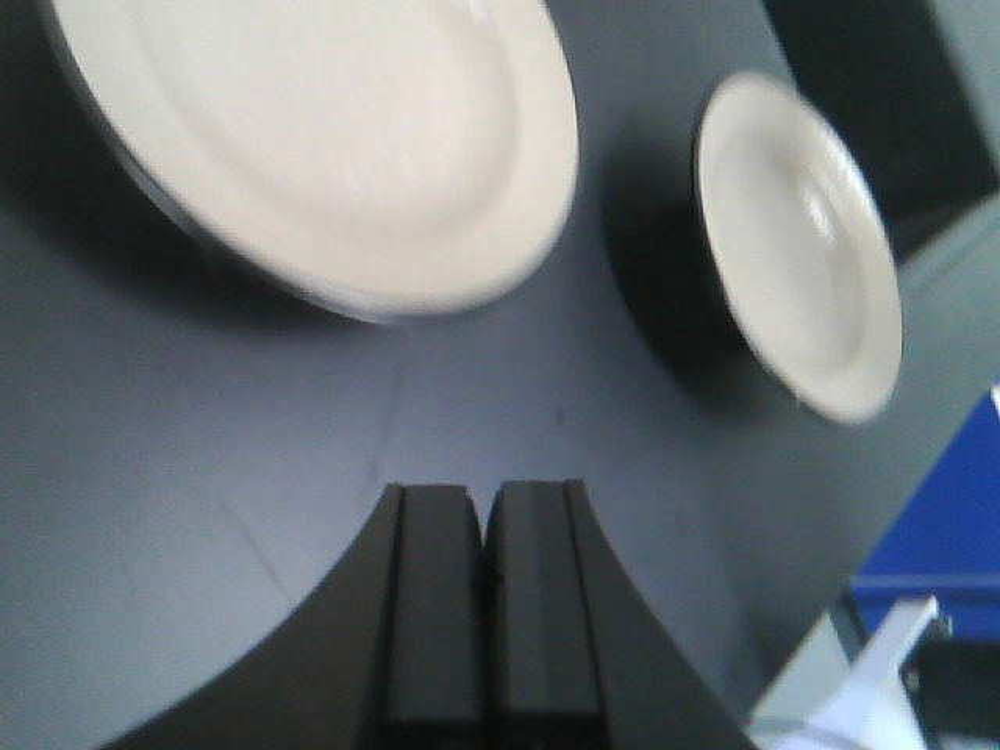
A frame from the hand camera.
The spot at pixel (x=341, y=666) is 20.1 cm above the table.
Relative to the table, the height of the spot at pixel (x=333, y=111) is 4.6 cm.
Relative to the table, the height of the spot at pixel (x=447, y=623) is 19.9 cm.
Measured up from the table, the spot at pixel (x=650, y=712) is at 22.0 cm.
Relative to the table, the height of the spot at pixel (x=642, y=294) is 0.0 cm.
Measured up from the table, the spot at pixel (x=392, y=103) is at 4.5 cm.
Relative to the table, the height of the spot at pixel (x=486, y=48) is 5.2 cm.
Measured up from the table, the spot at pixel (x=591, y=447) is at 0.0 cm.
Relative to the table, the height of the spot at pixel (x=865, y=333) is 4.5 cm.
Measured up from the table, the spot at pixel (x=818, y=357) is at 3.8 cm.
